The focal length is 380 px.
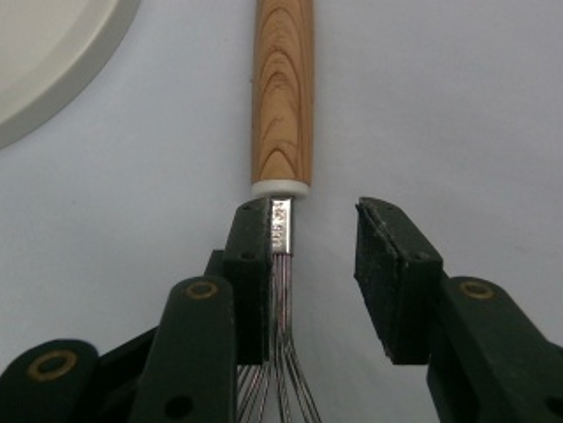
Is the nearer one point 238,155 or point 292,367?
point 292,367

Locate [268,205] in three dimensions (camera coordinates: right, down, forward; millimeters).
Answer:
(-4, -2, 107)

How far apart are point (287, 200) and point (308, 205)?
0.060 ft

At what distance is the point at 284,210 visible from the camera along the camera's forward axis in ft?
0.406

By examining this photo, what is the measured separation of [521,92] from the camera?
0.153 m

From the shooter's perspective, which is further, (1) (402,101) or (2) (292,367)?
(1) (402,101)

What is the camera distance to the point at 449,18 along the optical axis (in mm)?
160

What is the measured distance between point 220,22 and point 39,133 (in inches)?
3.43

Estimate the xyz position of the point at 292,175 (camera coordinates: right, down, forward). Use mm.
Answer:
(4, -12, 128)

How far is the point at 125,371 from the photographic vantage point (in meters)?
0.065

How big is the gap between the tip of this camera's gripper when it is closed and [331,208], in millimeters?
36

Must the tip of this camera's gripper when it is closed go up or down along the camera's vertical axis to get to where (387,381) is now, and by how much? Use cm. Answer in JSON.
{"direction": "down", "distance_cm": 5.4}

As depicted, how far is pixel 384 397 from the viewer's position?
5.24 inches

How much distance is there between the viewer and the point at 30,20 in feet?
0.496

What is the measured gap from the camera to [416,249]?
0.077 meters

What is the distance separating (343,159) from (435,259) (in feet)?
0.270

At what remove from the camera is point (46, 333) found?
0.139 metres

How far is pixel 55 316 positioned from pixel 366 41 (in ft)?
0.533

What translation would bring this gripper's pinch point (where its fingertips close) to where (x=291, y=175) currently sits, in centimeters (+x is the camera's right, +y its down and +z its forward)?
(-0.7, -1.8, 1.6)

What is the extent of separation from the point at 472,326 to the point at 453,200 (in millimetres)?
95

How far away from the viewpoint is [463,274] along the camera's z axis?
5.52 inches

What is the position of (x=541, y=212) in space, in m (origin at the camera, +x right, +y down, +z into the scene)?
(0.099, 0.000, 0.144)

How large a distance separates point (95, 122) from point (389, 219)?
0.126m

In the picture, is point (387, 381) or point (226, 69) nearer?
point (387, 381)

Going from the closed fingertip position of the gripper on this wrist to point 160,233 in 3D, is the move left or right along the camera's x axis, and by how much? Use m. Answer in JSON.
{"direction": "left", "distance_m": 0.056}
